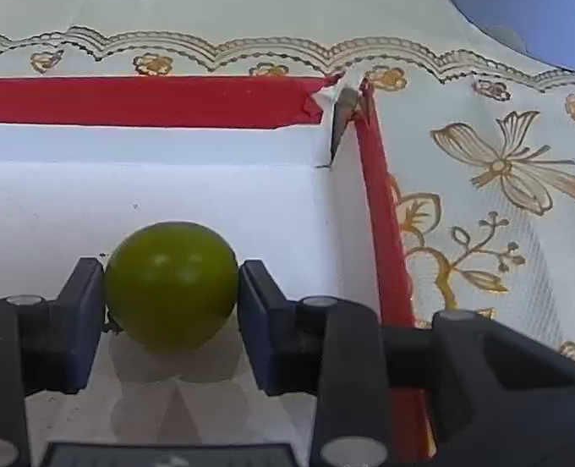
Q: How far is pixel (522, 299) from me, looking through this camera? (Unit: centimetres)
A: 19.3 centimeters.
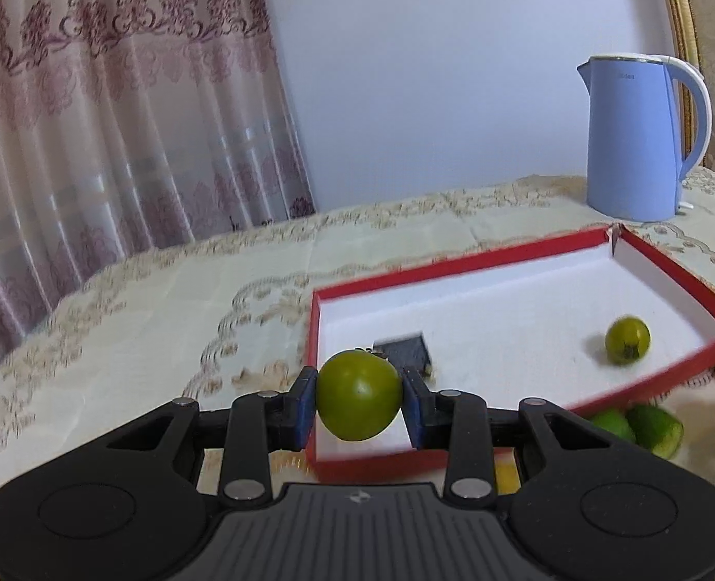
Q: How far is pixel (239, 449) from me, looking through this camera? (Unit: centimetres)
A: 7.3 centimeters.
